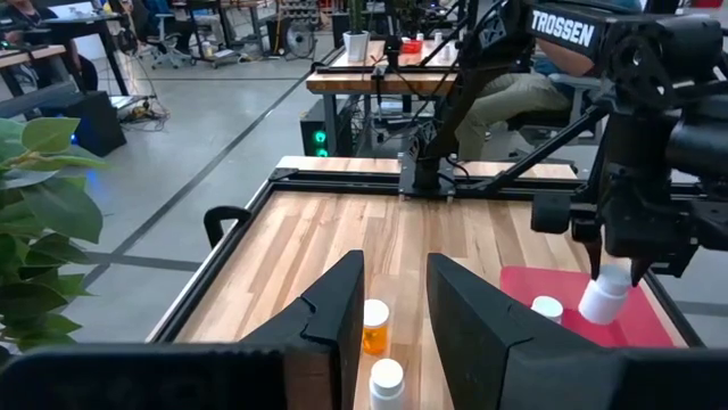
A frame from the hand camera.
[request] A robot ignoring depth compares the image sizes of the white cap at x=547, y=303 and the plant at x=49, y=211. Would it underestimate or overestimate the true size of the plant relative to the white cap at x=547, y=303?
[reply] Overestimate
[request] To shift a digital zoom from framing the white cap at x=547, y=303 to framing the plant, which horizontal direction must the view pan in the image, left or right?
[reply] Left
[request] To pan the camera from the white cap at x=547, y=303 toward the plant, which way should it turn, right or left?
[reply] Left
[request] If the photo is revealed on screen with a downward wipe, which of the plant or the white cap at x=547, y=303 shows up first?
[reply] The plant
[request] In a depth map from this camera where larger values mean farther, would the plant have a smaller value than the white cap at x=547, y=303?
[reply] Yes
